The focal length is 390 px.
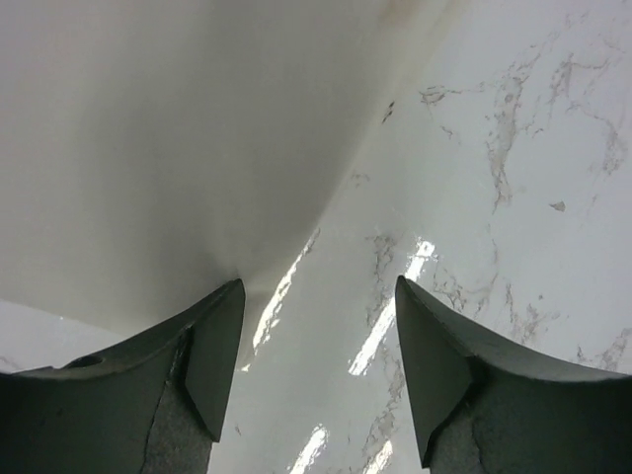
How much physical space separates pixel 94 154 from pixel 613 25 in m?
0.24

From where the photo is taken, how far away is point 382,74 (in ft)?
0.54

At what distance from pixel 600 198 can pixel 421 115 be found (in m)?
0.14

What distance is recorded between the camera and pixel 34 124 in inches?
5.23

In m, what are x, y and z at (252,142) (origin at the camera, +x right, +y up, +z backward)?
(-0.028, 0.039, -0.158)

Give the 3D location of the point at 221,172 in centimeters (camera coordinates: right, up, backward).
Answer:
(-4.1, 2.7, -15.8)

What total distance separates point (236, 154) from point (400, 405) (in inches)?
7.33

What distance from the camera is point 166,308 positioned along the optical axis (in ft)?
0.56

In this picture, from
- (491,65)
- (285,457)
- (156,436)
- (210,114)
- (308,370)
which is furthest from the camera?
(285,457)

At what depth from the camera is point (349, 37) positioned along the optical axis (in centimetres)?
15.4

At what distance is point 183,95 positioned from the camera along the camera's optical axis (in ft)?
0.47

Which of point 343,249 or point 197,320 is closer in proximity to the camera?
point 197,320

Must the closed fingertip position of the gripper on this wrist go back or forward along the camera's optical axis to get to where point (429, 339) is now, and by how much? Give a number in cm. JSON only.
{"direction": "back", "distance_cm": 4.6}

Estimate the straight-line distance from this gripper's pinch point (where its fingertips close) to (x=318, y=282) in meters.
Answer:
0.04

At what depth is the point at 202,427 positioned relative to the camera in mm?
98

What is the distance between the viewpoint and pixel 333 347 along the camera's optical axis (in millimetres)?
211

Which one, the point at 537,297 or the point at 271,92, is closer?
the point at 271,92

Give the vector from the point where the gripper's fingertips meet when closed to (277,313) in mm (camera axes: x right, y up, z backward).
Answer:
(-20, -18, -43)

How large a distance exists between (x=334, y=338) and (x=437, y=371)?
0.384 ft

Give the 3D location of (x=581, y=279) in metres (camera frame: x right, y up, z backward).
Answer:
(0.172, -0.027, -0.254)

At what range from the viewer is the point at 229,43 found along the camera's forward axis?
0.14 m

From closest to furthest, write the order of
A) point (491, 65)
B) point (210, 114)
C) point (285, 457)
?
point (210, 114) < point (491, 65) < point (285, 457)

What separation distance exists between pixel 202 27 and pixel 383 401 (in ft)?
0.72

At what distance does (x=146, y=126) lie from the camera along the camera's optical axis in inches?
5.65

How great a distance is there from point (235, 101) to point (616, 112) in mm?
206

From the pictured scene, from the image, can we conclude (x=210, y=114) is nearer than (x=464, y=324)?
No

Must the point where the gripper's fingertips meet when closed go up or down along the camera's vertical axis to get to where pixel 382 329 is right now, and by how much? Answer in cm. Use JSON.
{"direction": "down", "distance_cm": 3.2}
